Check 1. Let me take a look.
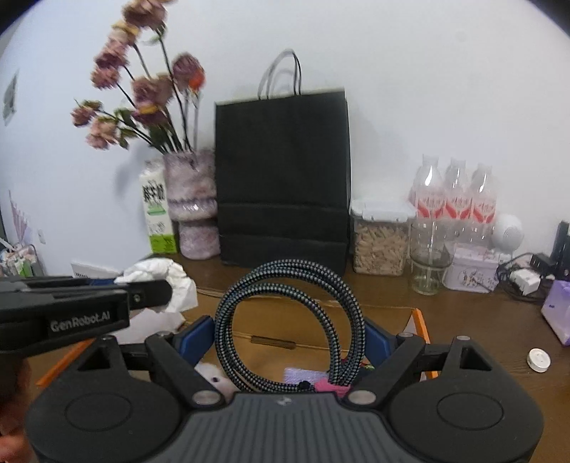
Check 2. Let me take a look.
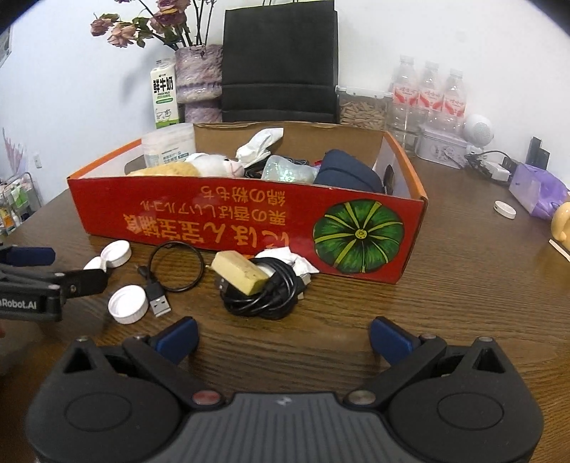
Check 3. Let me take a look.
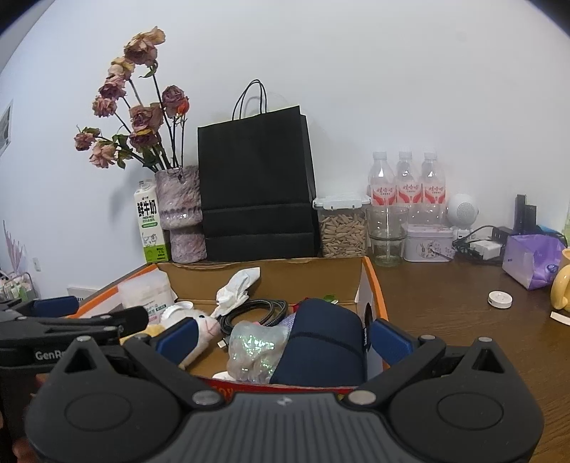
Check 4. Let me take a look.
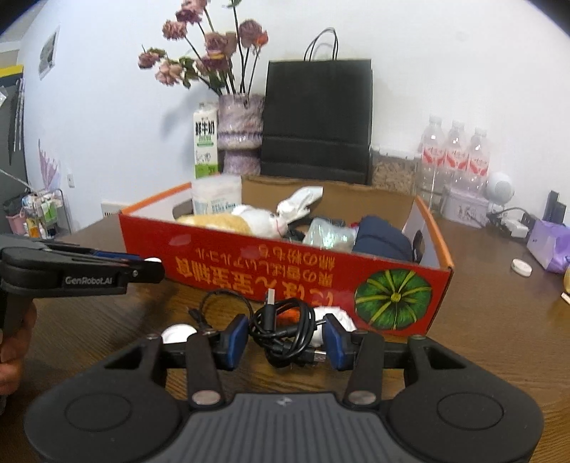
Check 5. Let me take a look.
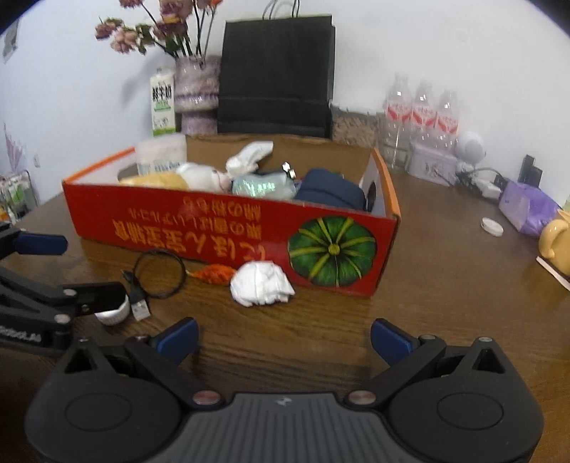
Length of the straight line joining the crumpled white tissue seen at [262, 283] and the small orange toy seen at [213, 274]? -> 1.7 inches
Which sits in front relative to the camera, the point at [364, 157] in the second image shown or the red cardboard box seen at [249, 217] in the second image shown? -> the red cardboard box seen at [249, 217] in the second image shown
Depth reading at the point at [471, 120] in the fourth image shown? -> 18.7 inches
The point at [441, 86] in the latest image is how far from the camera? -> 18.0 inches
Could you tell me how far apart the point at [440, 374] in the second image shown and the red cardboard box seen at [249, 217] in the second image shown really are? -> 5.7 inches
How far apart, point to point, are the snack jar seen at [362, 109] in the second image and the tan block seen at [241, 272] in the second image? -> 18.8 inches
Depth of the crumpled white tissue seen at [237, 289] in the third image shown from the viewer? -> 14.2 inches
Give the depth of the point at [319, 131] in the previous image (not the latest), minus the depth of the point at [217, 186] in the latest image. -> 10.4 inches
